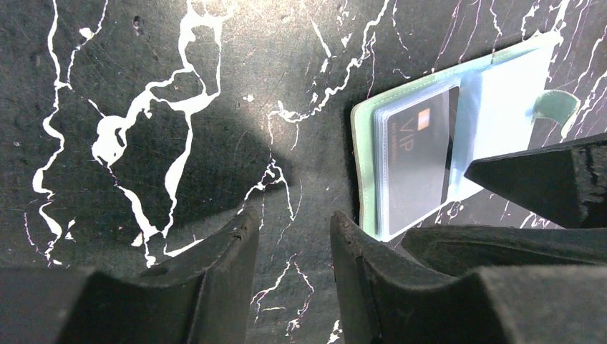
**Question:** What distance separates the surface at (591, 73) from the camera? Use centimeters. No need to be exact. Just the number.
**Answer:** 24

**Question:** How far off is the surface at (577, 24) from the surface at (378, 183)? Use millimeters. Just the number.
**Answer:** 181

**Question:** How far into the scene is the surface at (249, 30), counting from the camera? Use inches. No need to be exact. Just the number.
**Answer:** 5

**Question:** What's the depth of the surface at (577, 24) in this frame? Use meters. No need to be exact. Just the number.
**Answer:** 0.21

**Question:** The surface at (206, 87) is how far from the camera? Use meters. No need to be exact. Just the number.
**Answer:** 0.13

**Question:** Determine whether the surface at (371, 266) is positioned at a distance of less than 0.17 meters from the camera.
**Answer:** yes

